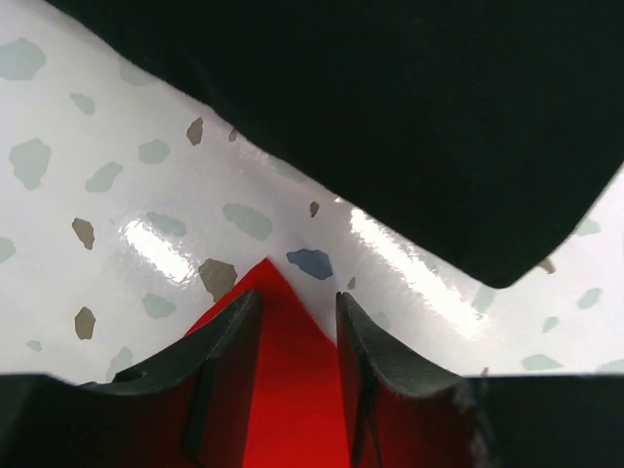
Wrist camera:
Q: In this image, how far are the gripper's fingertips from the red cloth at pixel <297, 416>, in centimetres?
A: 5.6 centimeters
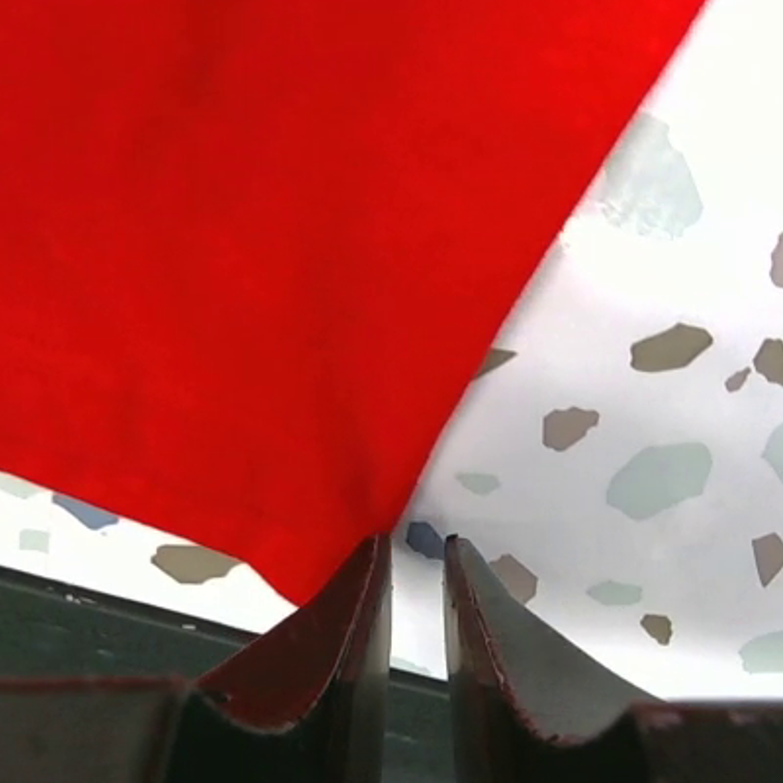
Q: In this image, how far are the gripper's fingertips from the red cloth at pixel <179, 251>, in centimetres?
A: 7.0 centimeters
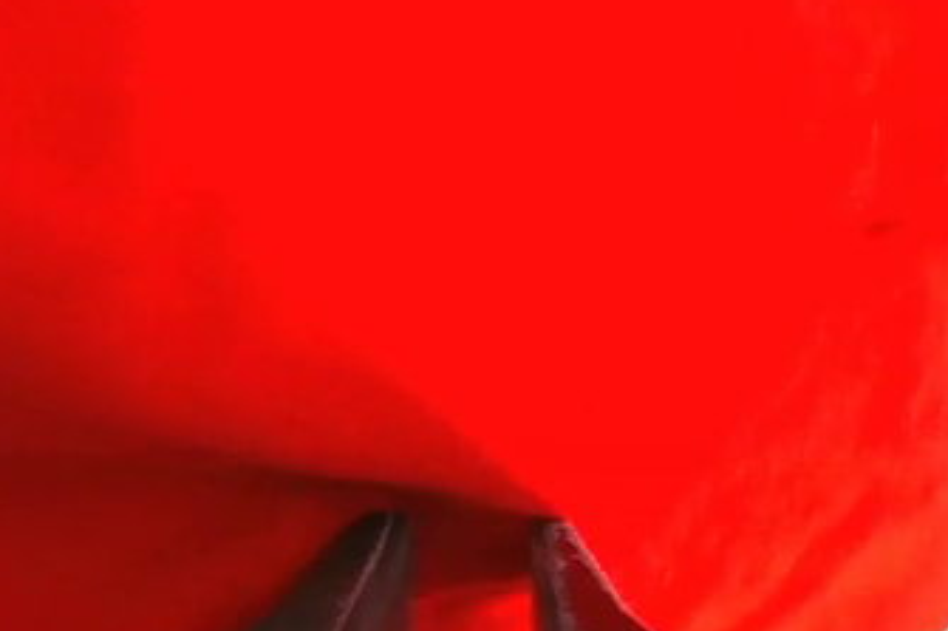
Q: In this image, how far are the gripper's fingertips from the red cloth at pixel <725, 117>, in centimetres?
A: 6.8 centimeters
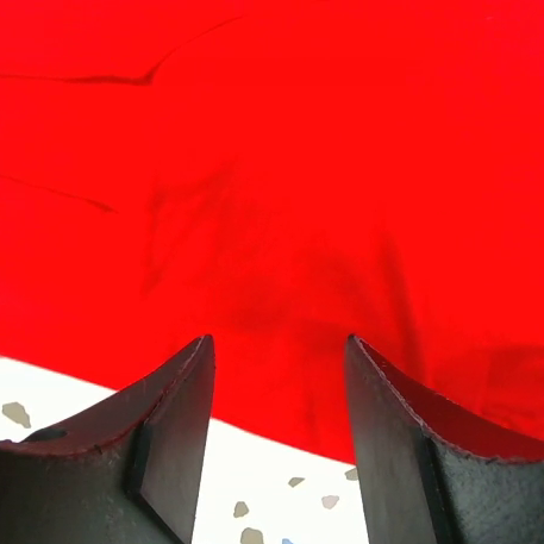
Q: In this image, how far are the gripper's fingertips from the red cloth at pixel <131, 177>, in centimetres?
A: 11.3 centimeters
